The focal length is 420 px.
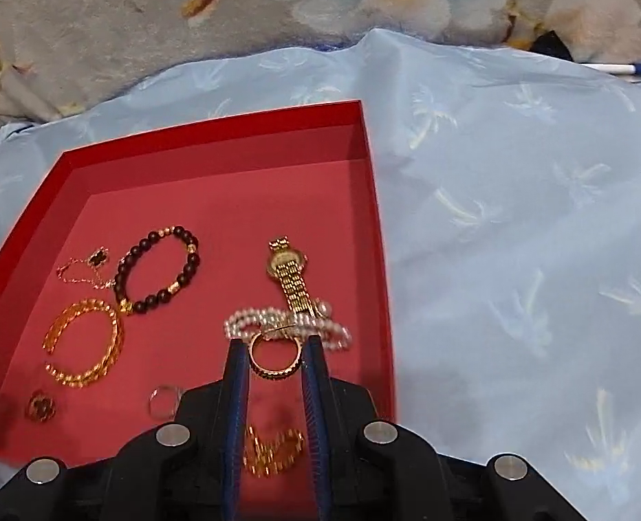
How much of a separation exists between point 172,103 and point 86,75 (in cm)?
14.9

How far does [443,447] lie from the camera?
17.1cm

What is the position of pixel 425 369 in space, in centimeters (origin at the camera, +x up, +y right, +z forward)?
(-5.3, 5.2, 19.9)

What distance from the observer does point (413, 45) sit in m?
0.34

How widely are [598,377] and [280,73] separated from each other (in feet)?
1.16

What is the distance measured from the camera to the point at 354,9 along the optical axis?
1.160 feet

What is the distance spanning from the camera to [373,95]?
0.32 meters

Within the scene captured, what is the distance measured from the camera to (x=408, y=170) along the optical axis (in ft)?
0.93

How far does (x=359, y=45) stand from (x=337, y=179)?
0.551ft

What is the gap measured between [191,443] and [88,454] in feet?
0.53

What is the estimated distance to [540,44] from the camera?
35.6 centimetres

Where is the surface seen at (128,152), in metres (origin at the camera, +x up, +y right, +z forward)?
(0.084, -0.148, 0.299)

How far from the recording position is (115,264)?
0.27 meters

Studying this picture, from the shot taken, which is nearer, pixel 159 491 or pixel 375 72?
pixel 159 491

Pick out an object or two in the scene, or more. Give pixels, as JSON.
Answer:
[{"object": "pearl bracelet", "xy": [287, 326]}]

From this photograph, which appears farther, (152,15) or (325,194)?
(152,15)

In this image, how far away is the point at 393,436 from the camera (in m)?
0.08

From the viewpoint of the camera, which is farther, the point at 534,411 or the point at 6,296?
the point at 6,296
